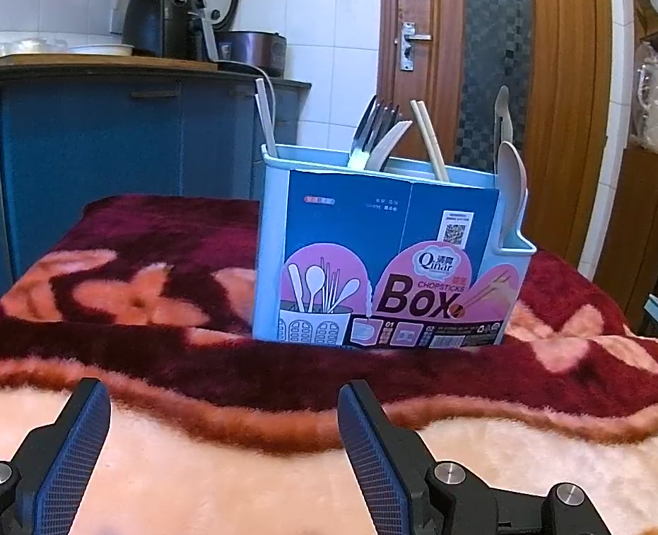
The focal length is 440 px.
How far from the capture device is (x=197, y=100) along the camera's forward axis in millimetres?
936

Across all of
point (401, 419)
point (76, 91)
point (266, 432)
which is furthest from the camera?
point (76, 91)

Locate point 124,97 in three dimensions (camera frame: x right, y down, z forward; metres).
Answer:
(-0.364, -0.322, 0.701)

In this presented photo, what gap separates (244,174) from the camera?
1.27 metres

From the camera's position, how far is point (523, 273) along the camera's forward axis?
284mm

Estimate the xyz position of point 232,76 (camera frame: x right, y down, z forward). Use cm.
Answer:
(-23.0, -49.3, 102.9)

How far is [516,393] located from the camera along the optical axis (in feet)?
0.81

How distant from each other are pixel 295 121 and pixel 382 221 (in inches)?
56.34

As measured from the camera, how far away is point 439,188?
22.8 cm

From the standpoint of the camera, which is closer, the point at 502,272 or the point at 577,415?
the point at 577,415

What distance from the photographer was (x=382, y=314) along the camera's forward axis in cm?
26.3

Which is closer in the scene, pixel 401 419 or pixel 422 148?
pixel 401 419

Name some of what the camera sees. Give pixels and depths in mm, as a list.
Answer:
- blanket-covered table (237,495): 154 mm
- light blue utensil holder (386,255): 244 mm
- white spoon (512,177): 237 mm

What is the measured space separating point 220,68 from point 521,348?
1261 millimetres

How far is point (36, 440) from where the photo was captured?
0.236 feet

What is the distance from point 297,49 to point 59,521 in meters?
1.70

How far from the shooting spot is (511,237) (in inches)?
12.08

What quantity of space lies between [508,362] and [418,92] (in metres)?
1.35
